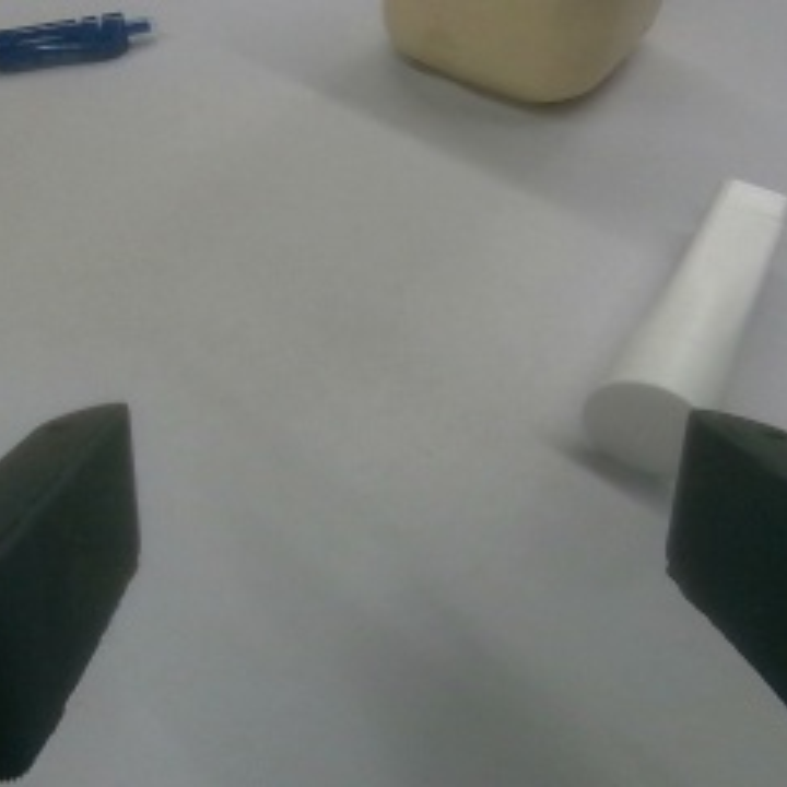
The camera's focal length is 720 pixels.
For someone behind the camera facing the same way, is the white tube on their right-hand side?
yes

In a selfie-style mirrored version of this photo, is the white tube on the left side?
yes

